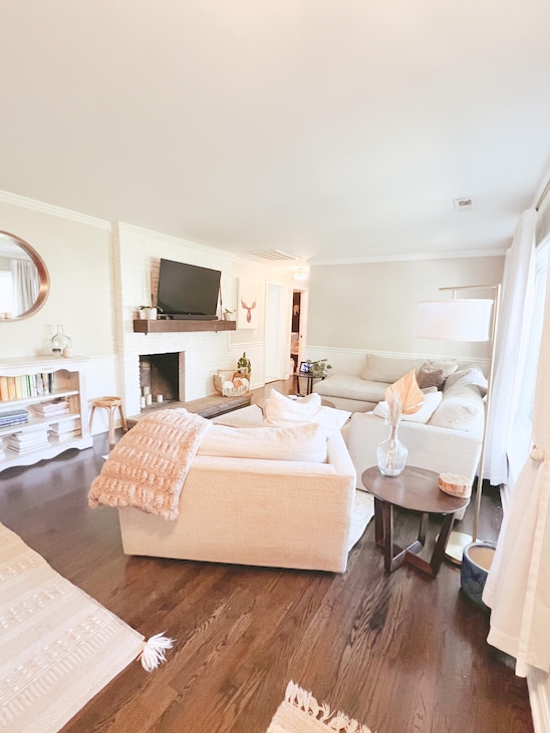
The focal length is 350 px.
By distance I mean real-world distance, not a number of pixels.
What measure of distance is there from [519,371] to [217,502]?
242 centimetres

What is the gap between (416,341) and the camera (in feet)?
18.4

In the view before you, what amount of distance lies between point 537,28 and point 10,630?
10.4 feet

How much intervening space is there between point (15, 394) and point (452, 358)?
5.52 m

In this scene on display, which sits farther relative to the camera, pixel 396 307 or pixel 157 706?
pixel 396 307

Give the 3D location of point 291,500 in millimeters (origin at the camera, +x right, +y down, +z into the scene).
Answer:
(82, 691, 1763)

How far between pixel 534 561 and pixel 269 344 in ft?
21.3

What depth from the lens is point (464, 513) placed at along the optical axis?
2.53 meters

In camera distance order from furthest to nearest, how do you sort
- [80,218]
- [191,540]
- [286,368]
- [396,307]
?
1. [286,368]
2. [396,307]
3. [80,218]
4. [191,540]

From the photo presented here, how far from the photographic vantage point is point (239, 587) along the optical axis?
5.80 feet

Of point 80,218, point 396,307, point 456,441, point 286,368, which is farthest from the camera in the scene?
point 286,368

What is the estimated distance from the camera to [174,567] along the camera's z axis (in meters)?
1.91

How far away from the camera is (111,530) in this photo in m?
2.23

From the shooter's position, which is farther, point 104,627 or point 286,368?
point 286,368

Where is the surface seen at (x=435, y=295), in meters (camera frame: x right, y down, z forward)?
(2.44, -1.08, 5.48)

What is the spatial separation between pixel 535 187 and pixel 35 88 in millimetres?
3251

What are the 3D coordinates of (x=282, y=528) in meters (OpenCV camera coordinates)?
(0.04, 0.86, 1.80)

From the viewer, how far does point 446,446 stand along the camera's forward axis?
94.9 inches

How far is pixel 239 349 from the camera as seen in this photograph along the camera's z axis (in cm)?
627

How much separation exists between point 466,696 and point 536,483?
838 millimetres

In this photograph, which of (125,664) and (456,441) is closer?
(125,664)

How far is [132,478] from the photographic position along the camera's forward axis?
1.76 m

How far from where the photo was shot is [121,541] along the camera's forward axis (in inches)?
82.2
